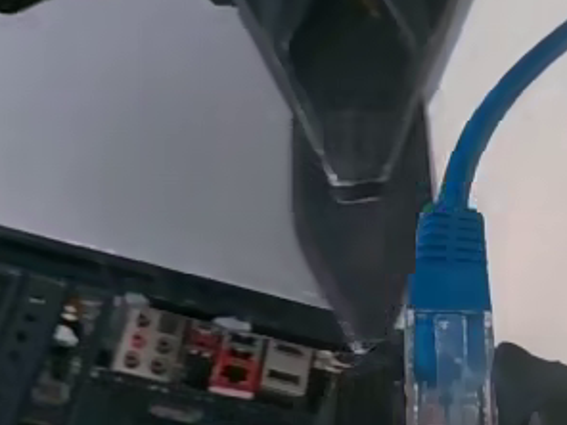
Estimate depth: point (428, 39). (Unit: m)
0.095 m
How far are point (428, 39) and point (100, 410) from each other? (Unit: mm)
260 mm
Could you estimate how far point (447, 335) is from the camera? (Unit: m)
0.088 m
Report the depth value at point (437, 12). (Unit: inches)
3.8 in
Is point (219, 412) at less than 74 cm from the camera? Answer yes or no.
yes
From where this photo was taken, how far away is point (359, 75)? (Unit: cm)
9.5 cm
